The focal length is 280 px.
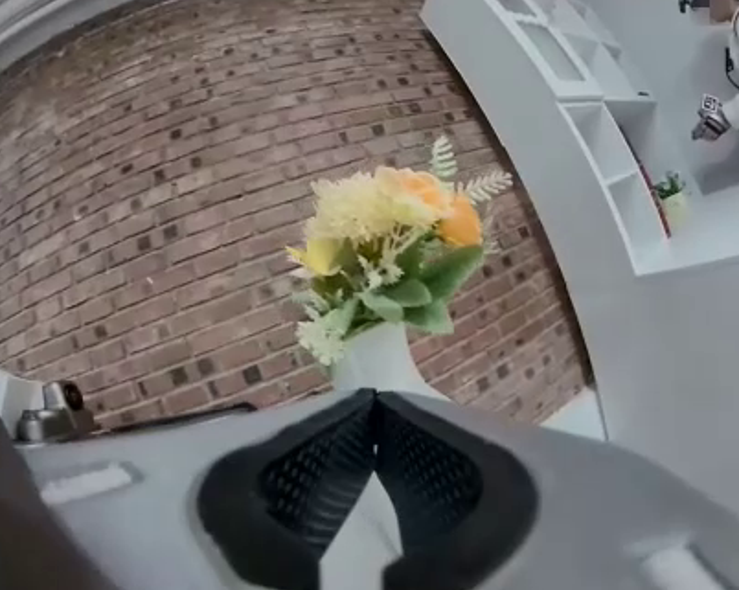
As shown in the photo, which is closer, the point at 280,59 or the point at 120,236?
the point at 120,236

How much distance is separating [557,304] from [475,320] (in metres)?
0.36

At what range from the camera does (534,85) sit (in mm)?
585

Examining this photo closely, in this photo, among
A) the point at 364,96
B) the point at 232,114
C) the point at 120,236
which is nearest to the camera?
the point at 120,236

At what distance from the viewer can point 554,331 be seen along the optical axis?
0.87 metres

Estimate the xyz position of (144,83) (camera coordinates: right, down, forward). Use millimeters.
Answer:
(-762, -677, 610)

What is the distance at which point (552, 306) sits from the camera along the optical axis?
87.2 cm

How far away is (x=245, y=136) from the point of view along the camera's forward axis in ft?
2.24

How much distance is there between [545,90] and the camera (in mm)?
565

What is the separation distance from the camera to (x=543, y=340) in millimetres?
856

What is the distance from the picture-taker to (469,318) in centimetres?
79.8

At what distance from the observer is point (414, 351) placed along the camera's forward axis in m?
0.76

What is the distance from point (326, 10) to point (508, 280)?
124.6cm

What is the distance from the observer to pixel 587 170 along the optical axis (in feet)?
1.91

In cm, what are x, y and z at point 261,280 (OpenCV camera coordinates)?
(-27.3, -3.4, 68.1)

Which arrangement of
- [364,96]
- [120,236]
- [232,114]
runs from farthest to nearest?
[364,96] > [232,114] > [120,236]

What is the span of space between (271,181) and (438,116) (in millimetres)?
607

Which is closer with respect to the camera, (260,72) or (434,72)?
(260,72)

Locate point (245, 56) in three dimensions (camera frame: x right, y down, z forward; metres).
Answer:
(-0.428, -0.794, 0.688)

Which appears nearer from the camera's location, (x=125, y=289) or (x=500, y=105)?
(x=125, y=289)

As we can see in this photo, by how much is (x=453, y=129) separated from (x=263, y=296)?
81.2cm

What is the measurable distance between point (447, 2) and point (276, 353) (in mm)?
1264

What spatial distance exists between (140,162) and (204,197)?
0.826 ft
